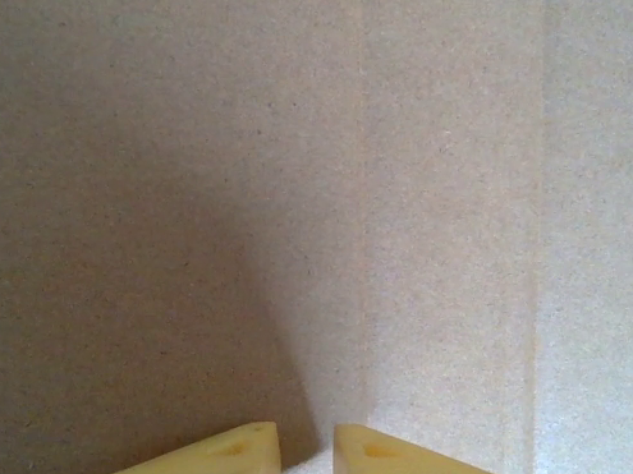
What's the depth to point column 226, row 208?
A. 3.2 cm
B. 5.3 cm
C. 8.8 cm
D. 14.5 cm

C.

Depth-wise, which is further back, point column 24, row 72 or point column 546, row 221?
A. point column 24, row 72
B. point column 546, row 221

B.

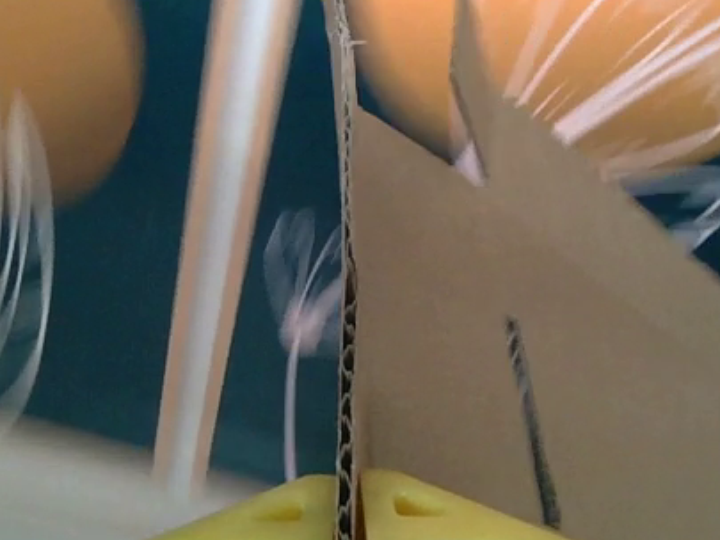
What's the depth to point column 276, row 68?
A. 8.4 cm
B. 40.3 cm
C. 23.9 cm
D. 14.2 cm

B.

Depth-wise, which is further back, point column 15, row 269 or point column 354, row 523?
A. point column 354, row 523
B. point column 15, row 269

B.

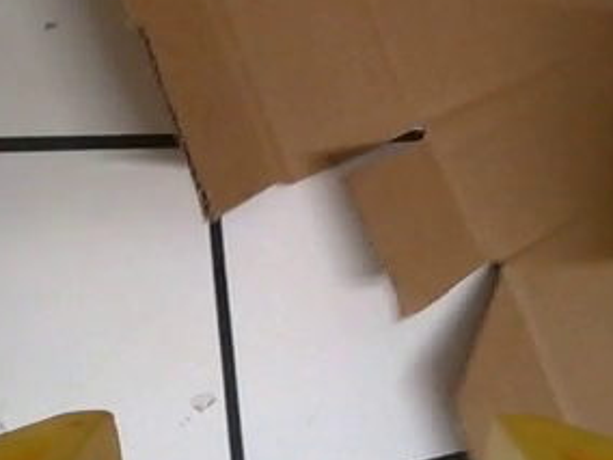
What's the depth to point column 335, row 391?
A. 47.3 cm
B. 89.5 cm
C. 13.2 cm
D. 25.0 cm

D.

Depth-wise, which is further back, point column 493, row 262 or point column 117, row 331?
A. point column 493, row 262
B. point column 117, row 331

A.

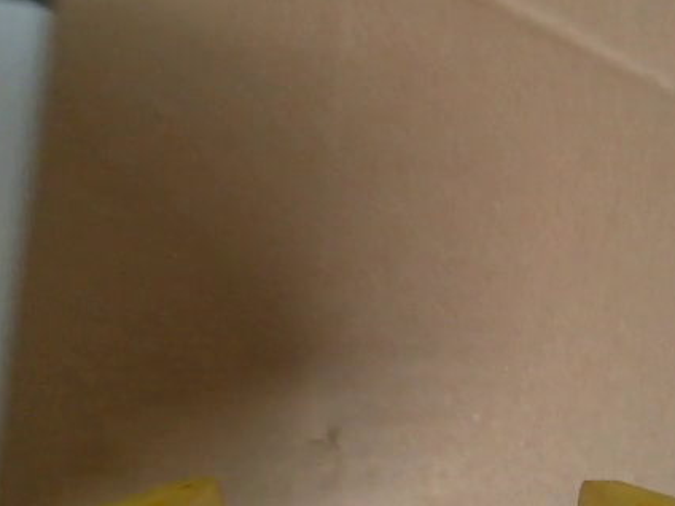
What's the depth to point column 66, row 377?
A. 7.2 cm
B. 3.3 cm
C. 4.8 cm
D. 10.6 cm

D.

Depth-wise, which is further back, point column 83, row 387 or point column 400, row 104?
A. point column 400, row 104
B. point column 83, row 387

A.

